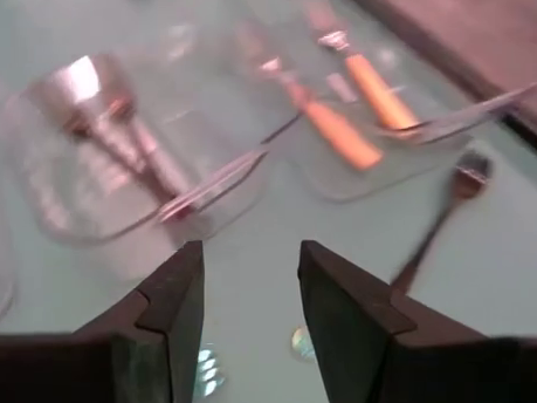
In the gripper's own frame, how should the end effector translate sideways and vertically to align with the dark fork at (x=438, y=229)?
right 15.9 cm and down 7.3 cm
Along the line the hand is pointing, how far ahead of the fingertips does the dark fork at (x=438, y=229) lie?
about 17.8 cm
